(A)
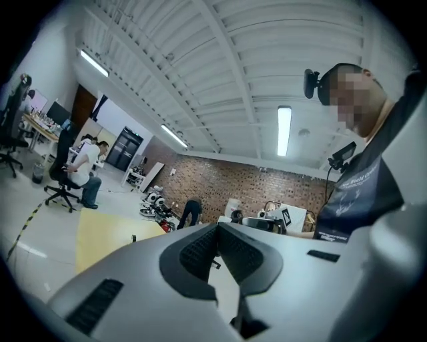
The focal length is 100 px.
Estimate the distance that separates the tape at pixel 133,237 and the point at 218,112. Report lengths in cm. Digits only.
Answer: 249
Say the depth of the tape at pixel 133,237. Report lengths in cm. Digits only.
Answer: 41
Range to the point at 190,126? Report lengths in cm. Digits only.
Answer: 303
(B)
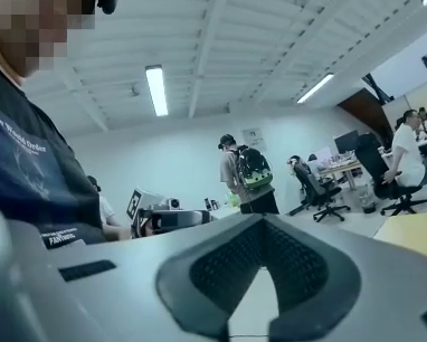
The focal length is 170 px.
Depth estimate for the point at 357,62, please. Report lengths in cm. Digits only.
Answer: 236
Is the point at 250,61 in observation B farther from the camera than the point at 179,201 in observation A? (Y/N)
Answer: N
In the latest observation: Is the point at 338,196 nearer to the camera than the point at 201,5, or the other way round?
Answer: point at 201,5
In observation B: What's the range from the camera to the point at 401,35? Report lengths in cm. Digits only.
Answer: 118
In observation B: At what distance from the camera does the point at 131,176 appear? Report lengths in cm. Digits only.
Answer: 328
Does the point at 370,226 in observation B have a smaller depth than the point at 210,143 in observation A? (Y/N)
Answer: Y
